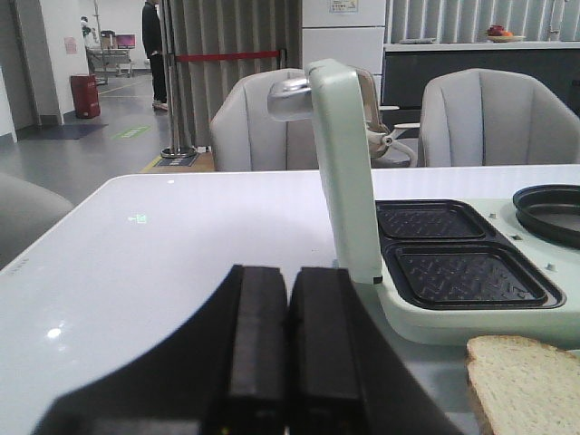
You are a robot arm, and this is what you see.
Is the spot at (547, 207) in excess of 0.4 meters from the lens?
Yes
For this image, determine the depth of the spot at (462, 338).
About 0.369 meters
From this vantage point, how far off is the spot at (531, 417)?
About 0.292 meters
